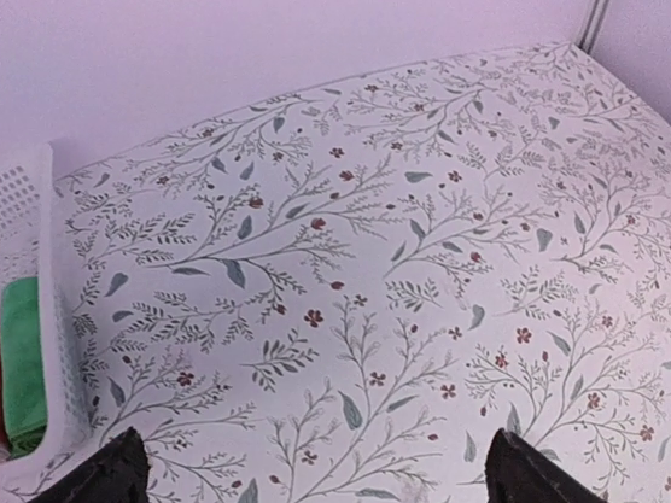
distance camera pixel (459, 392) -> 328 mm
I'd like the distance from the camera to pixel (626, 339). -> 347 mm
In terms of distance from the camera, by what margin does pixel (665, 209) exceed pixel (435, 397)? -> 115 mm
Find the distance between pixel (28, 321) and the camera. -> 282 mm
please estimate depth for pixel (83, 415) -> 291 mm
What's the z-distance of pixel (602, 79) from the camera? -> 611 mm
